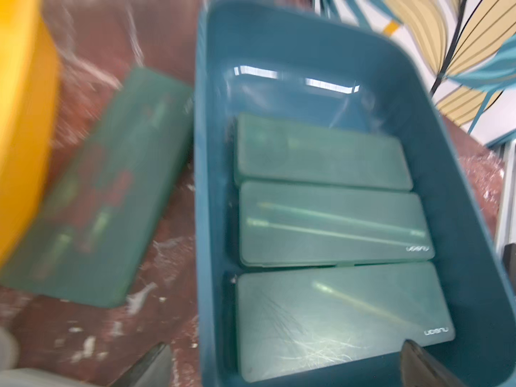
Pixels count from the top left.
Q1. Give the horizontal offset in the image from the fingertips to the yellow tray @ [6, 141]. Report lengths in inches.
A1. Roughly 6 inches left for the yellow tray @ [6, 141].

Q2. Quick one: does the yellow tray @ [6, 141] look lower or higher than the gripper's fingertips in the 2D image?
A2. The yellow tray @ [6, 141] is higher in the 2D image.

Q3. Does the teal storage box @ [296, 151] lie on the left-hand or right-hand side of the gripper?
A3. It's right for the teal storage box @ [296, 151].

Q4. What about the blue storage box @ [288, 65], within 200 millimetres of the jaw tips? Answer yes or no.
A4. No

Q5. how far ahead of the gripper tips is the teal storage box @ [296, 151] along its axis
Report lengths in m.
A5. Close to 0.18 metres.

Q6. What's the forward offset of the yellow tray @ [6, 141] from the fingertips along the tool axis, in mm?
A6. I'd say 74 millimetres.

